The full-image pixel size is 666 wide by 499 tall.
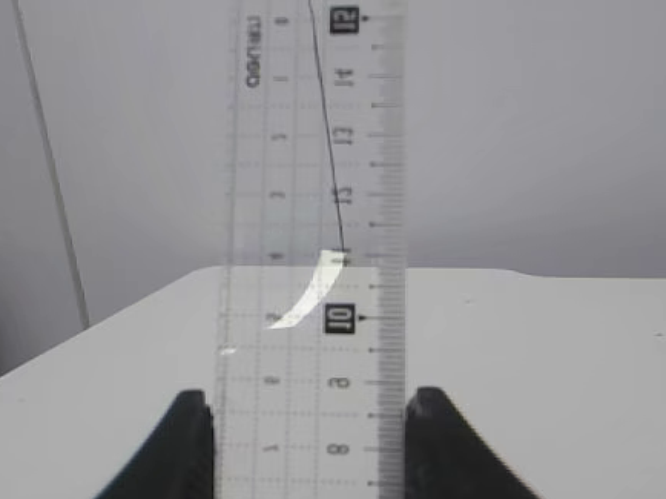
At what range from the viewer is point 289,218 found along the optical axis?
0.120 meters

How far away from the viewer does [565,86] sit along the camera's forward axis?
832 millimetres

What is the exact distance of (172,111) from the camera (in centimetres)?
102.6

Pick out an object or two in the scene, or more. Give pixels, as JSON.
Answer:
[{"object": "clear ruler", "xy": [310, 310]}]

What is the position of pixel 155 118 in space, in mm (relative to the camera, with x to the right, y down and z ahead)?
(-246, -181, 1042)

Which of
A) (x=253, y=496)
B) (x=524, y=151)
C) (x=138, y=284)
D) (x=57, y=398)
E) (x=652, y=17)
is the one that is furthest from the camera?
(x=138, y=284)

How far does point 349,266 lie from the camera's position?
11.7 centimetres

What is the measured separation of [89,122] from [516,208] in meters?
0.620

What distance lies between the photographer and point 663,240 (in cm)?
84.3

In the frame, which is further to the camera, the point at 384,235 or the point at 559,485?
the point at 559,485

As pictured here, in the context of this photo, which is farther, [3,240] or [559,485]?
[3,240]

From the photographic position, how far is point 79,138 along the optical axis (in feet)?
3.652

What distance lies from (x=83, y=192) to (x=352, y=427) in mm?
1107

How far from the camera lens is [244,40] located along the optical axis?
0.126 meters

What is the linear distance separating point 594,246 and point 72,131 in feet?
2.450

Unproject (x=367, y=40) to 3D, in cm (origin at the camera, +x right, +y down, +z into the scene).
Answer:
(0.6, -3.4, 12.4)

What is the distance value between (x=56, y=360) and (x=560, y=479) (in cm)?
51.8

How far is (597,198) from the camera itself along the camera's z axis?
2.807 feet
